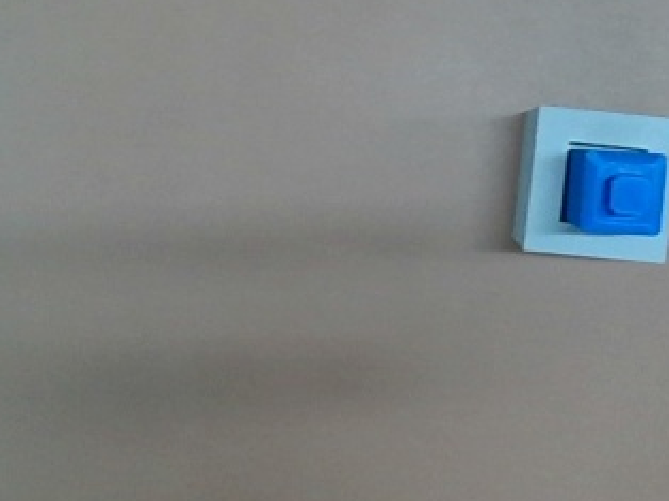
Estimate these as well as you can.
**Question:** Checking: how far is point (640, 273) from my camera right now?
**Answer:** 57.3 centimeters.

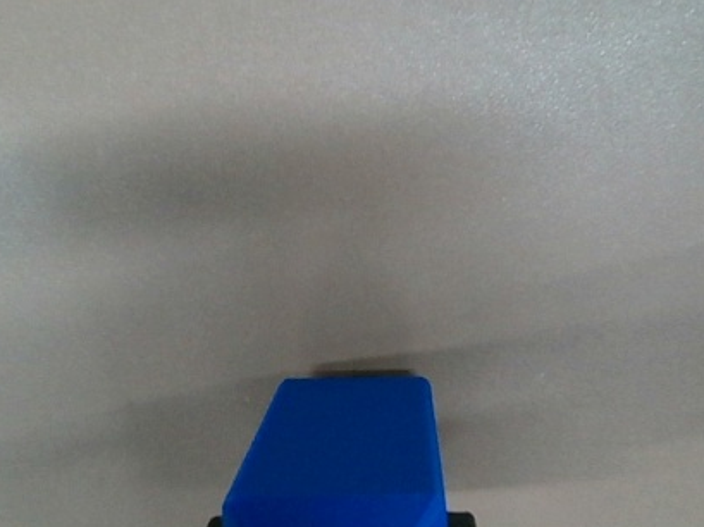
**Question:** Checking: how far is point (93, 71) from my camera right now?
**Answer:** 19.9 centimeters.

